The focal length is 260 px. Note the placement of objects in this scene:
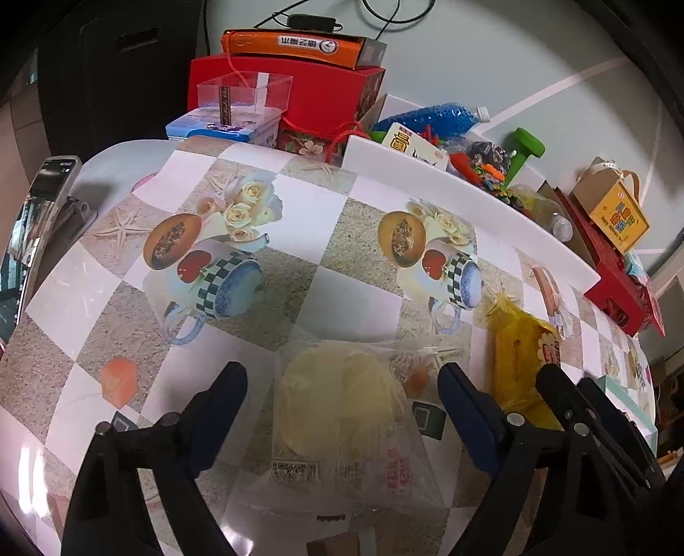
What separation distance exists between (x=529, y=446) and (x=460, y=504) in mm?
104

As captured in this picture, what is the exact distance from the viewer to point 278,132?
1.116 feet

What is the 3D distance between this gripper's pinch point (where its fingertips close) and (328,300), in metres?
0.047

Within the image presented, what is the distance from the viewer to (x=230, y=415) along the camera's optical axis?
88 mm

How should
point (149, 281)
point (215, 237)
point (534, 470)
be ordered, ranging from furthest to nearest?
point (215, 237) → point (149, 281) → point (534, 470)

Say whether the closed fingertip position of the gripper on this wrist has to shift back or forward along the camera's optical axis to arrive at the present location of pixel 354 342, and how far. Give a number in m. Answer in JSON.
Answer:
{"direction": "forward", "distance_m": 0.024}

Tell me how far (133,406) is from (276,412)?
8.7 centimetres

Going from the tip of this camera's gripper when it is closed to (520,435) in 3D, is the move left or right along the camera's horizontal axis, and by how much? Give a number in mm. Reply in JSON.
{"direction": "right", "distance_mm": 55}

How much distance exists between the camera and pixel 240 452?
10.7cm

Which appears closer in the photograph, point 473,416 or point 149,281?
point 473,416

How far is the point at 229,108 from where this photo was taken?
0.242m

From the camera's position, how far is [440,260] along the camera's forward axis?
19.8 centimetres

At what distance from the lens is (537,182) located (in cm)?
43.6

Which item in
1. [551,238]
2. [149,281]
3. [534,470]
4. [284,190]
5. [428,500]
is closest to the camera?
[534,470]

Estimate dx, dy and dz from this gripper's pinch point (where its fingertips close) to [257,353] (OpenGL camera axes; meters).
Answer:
(-0.045, 0.002, -0.007)

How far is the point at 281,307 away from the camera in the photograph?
15.5 cm

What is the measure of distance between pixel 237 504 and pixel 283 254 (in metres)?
0.154

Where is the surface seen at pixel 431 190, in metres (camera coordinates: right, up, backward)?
(0.094, 0.108, -0.248)

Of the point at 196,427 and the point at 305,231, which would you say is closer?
the point at 196,427

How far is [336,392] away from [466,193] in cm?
24.1

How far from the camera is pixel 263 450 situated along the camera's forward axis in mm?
111

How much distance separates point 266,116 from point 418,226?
26.3 centimetres

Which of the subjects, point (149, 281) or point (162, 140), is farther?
point (162, 140)

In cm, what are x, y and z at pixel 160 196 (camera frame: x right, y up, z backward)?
(-15.2, 8.2, -17.2)

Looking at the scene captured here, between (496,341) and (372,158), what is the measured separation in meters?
0.208

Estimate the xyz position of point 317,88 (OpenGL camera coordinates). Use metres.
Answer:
(-0.033, 0.286, -0.282)

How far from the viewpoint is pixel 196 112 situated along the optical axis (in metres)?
0.276
